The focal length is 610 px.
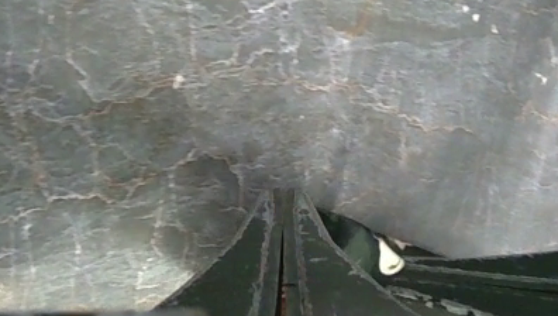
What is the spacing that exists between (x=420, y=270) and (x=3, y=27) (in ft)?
0.422

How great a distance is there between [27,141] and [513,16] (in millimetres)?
184

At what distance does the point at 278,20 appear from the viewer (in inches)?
6.58

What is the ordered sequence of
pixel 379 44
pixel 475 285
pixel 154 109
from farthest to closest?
pixel 379 44, pixel 475 285, pixel 154 109

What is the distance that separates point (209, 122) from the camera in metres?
0.163

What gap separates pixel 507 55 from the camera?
238 millimetres

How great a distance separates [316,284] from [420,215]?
0.491 ft

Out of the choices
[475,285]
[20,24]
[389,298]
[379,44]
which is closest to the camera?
[389,298]

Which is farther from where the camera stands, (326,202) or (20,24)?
(326,202)

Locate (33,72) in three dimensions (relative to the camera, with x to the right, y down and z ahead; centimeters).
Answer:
(-5.3, -1.9, 13.2)

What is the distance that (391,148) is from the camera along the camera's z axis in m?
0.210

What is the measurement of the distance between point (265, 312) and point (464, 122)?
172 mm

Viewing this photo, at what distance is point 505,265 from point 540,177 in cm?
11.8

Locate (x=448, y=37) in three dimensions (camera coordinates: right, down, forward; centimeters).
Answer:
(6.0, -4.3, 21.3)

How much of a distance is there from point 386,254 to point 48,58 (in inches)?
4.49

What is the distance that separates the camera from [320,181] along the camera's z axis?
194 mm

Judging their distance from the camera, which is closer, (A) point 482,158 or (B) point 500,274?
(B) point 500,274

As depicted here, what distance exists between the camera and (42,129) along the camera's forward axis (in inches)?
5.39

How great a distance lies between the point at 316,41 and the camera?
17.7 cm

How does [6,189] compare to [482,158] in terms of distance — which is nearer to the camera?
[6,189]

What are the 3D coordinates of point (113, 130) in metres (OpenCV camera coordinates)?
(-0.040, -0.007, 0.147)

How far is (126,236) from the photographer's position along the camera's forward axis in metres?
0.157

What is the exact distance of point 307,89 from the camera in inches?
7.10
